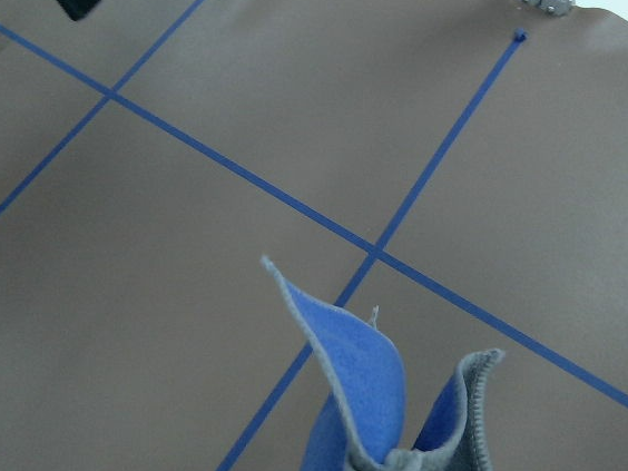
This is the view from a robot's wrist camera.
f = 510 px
Question: Work out how far the spot at pixel [531, 410] is from the camera's viewpoint. Report lengths in centimetres.
Answer: 45.2 cm

Question: Give the 3D distance separating the spot at pixel [129, 222] and the spot at pixel [216, 295]. Report lengths in centimetres.
Answer: 14.0 cm

Question: Is the spot at pixel [539, 275] less than 70 cm away from where the picture was taken? Reply YES or NO.
Answer: YES

Question: What depth would a depth sensor at the camera report for the spot at pixel [503, 137]? Report lengths in centimetres.
Answer: 56.5 cm

Question: Estimate the distance from the camera to the spot at pixel [286, 189]. Report lengths in centimetres.
Answer: 57.6 cm

